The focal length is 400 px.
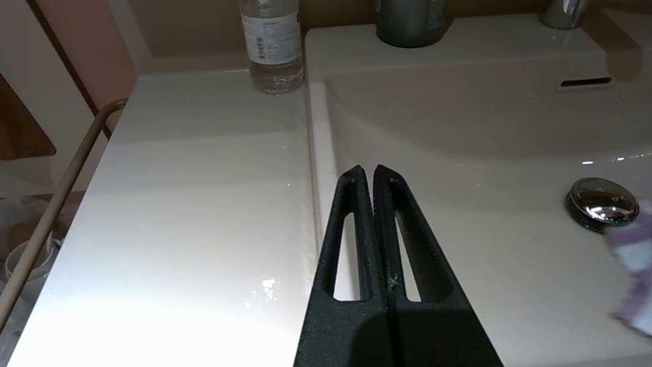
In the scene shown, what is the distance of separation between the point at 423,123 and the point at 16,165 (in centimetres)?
61.9

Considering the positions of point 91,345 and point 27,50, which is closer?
point 91,345

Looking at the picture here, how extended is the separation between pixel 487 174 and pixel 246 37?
316 millimetres

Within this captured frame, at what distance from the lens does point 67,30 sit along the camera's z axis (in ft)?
1.60

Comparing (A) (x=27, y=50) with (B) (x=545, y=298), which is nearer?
(B) (x=545, y=298)

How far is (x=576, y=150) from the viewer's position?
1.521 ft

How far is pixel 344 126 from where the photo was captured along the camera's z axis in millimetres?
415

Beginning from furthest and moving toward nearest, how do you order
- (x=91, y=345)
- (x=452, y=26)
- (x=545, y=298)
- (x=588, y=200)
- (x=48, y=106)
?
1. (x=48, y=106)
2. (x=452, y=26)
3. (x=588, y=200)
4. (x=545, y=298)
5. (x=91, y=345)

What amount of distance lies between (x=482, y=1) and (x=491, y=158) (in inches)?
7.56

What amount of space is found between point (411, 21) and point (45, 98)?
48.1 centimetres

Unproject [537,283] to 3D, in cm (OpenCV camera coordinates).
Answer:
(19.8, 9.4, 36.1)

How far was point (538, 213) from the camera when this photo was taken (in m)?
0.42

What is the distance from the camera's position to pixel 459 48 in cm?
43.6

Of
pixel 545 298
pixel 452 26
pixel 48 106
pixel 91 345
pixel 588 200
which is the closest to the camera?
pixel 91 345

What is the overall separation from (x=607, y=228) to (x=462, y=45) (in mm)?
250

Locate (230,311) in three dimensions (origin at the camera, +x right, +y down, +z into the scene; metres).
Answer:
(-0.069, 0.093, 0.285)

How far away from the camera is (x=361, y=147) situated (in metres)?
0.43

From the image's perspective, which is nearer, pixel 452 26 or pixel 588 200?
pixel 588 200

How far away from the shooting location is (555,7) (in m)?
0.45

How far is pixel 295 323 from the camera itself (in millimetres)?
278

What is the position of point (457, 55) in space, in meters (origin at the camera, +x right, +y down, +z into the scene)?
(0.142, -0.137, 0.427)

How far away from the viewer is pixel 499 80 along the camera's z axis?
0.43 meters

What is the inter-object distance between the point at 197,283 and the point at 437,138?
11.83 inches
